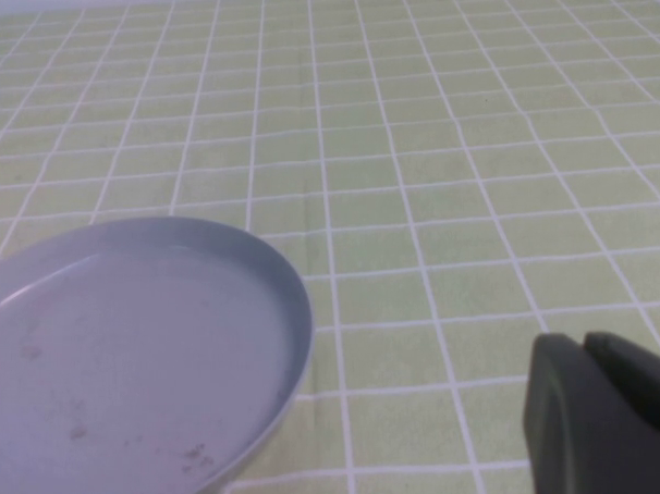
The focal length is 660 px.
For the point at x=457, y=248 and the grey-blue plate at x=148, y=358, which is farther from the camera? Comparing the point at x=457, y=248 with the grey-blue plate at x=148, y=358, the object at greater depth is the point at x=457, y=248.
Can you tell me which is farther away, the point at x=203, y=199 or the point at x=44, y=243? Out of the point at x=203, y=199 and the point at x=44, y=243, the one further from the camera is the point at x=203, y=199.
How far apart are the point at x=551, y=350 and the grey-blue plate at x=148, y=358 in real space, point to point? Straight-line distance, the point at x=551, y=350 to the grey-blue plate at x=148, y=358: 9.9 inches.
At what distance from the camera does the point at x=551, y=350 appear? The image puts the point at x=551, y=350 at a depth of 4.3 inches.
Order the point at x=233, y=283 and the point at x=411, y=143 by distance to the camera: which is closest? Of the two, the point at x=233, y=283 and the point at x=411, y=143, the one nearest the camera is the point at x=233, y=283.
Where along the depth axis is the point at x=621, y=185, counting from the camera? The point at x=621, y=185 has a depth from the camera of 16.8 inches.
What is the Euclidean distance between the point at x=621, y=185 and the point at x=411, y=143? The point at x=411, y=143 lies at a distance from the point at x=621, y=185 of about 5.6 inches.
